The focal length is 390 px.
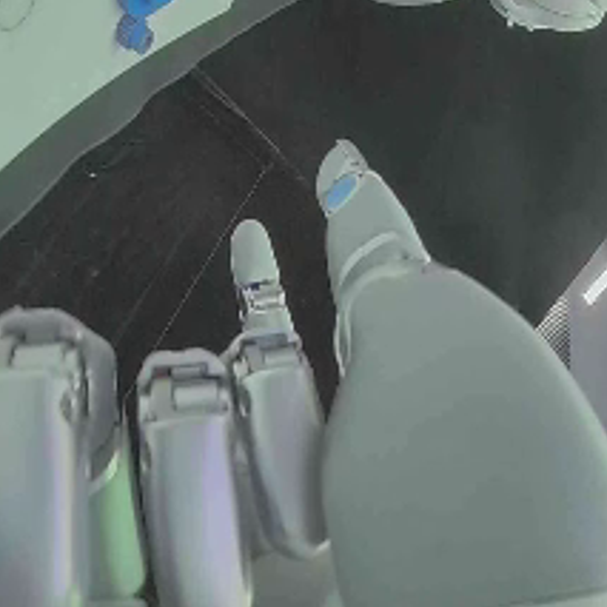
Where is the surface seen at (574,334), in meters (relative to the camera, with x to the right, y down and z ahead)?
(1.573, 0.147, 1.888)

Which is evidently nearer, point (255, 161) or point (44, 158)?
point (44, 158)

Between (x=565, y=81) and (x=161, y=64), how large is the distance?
1.026m

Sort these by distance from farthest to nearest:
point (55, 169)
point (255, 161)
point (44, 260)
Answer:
point (255, 161)
point (44, 260)
point (55, 169)

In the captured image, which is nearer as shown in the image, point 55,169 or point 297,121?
point 55,169

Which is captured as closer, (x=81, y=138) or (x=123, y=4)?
(x=123, y=4)

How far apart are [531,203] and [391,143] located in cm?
47.0

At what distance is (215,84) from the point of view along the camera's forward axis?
844 mm

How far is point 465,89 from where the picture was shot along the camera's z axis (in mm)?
872

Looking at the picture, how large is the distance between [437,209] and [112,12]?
984 mm

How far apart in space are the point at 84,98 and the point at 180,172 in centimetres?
56.7

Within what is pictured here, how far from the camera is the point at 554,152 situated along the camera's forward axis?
0.931 m

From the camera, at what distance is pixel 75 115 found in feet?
0.803

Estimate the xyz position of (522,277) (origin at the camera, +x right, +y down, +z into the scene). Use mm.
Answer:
(734, -72, 1156)

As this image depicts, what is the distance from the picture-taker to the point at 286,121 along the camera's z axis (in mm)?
913

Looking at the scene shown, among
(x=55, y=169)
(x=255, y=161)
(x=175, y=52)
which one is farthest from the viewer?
(x=255, y=161)

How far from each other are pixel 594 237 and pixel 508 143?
0.463 meters

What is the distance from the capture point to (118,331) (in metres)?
0.723

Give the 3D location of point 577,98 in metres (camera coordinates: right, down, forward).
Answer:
(0.749, -0.472, 0.842)

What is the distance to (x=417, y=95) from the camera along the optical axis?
2.922 feet

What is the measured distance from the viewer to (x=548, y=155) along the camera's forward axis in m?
0.938

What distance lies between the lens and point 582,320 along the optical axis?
1967mm

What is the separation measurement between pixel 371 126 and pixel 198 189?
449 mm
